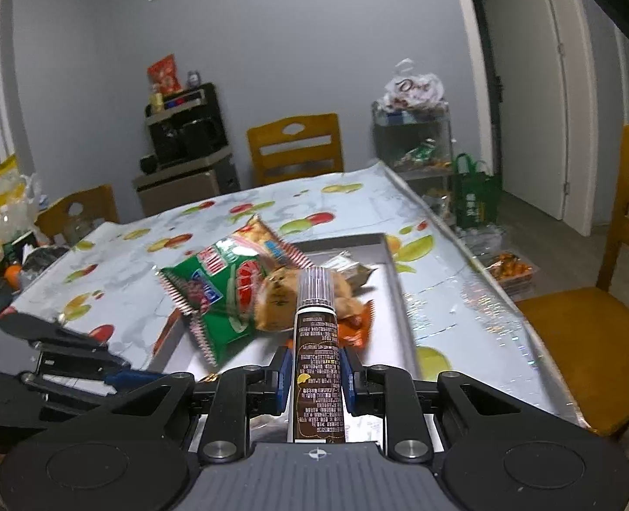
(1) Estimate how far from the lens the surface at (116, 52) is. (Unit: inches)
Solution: approx. 52.6 inches
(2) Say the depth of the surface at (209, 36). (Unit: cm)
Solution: approx. 132.9 centimetres
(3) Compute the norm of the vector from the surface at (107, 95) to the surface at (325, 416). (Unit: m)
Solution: approx. 2.066 metres
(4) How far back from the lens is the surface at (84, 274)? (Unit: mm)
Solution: approx. 569 millimetres
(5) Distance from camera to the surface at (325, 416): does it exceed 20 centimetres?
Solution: no
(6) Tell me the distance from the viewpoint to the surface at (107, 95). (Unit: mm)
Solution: approx. 1440 millimetres
